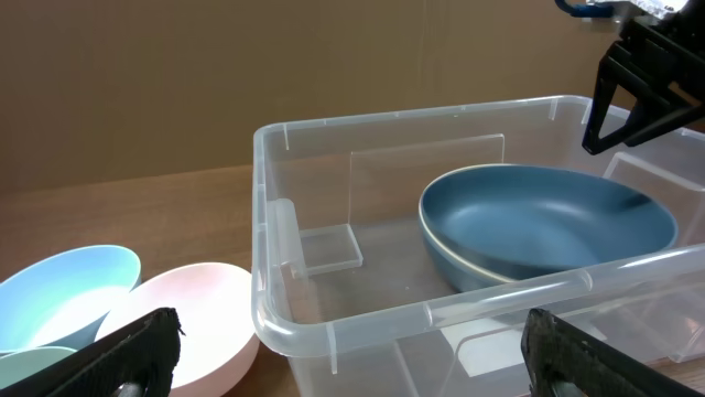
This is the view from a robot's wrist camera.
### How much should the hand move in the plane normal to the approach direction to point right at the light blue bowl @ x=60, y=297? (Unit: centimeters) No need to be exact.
To line the gripper up with the light blue bowl @ x=60, y=297 in its own frame, it should move 28 cm to the left and 16 cm down.

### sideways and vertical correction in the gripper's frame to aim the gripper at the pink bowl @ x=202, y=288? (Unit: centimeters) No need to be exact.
The in-plane displacement from the gripper axis to the pink bowl @ x=202, y=288 amounts to 13 cm to the left and 13 cm down.

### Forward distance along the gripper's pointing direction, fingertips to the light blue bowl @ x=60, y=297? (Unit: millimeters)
The light blue bowl @ x=60, y=297 is 186 mm ahead.

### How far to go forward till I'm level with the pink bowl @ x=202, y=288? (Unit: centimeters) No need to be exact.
Roughly 17 cm.

